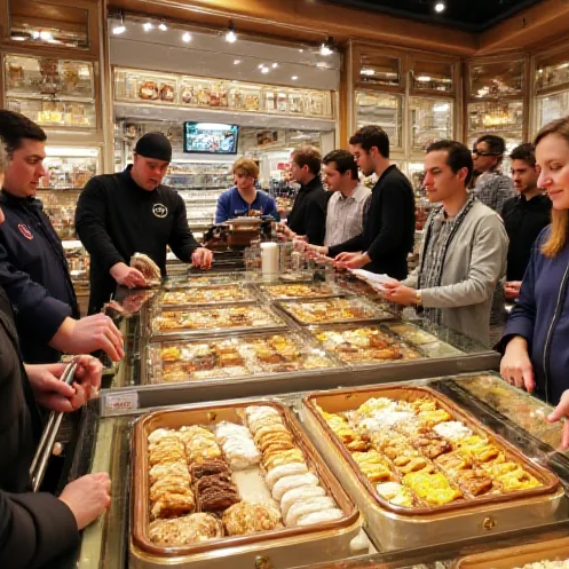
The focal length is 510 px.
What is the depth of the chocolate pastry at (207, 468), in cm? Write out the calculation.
Endpoints: (190, 471), (228, 466)
Real size ≈ 9.7 cm
Apparent size = √((228 - 190)² + (471 - 466)²) = 38 px
Distance from the camera = focal length × real size / apparent size = 510 × 9.7 / 38 = 130.2 cm
